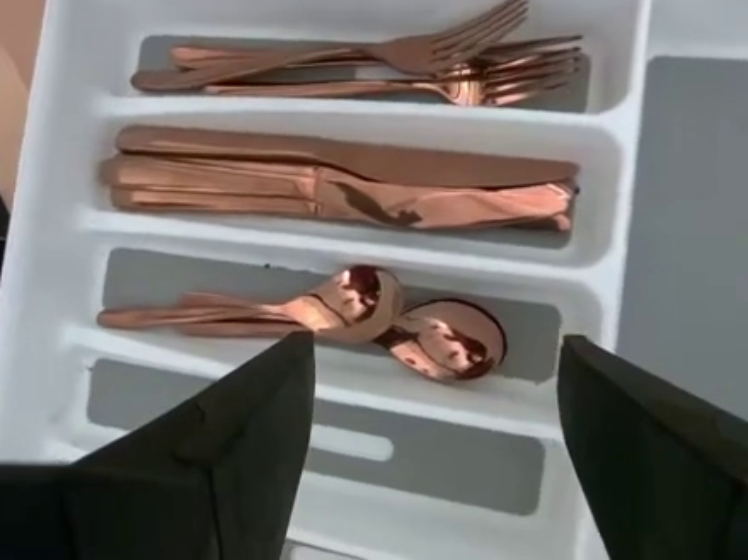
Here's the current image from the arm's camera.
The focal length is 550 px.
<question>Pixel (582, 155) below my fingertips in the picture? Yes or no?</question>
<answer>no</answer>
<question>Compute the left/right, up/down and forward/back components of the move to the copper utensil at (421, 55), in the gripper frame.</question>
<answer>right by 0.7 centimeters, up by 5.3 centimeters, forward by 17.5 centimeters</answer>
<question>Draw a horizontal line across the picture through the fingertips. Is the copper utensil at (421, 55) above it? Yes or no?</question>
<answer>yes</answer>
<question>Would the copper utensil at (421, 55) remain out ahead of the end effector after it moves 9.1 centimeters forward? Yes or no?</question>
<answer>yes</answer>
